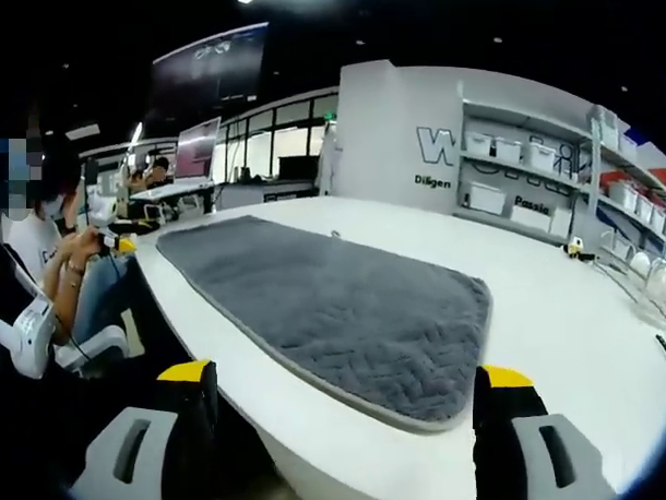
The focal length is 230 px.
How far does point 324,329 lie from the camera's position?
9.01 inches

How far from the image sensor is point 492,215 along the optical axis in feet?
6.13

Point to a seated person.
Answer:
[55, 263]

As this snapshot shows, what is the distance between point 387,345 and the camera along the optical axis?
204mm

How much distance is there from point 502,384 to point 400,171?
2947 mm

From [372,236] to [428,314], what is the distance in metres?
0.35

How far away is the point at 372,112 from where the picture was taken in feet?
8.56

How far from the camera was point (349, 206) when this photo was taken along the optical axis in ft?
3.48

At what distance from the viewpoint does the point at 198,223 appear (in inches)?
26.79

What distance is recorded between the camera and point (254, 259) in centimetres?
39.9

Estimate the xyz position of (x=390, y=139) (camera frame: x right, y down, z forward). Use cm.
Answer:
(71.3, -141.8, 263.5)

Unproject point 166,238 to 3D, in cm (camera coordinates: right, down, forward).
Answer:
(-43.9, -3.6, 49.3)

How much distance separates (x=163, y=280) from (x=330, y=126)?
2.96m

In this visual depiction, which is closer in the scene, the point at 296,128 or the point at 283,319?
the point at 283,319

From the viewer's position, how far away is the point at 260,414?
132mm

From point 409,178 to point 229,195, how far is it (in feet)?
7.61

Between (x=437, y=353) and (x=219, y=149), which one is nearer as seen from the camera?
(x=437, y=353)

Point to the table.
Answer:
(568, 306)

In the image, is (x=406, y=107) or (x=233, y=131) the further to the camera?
(x=233, y=131)
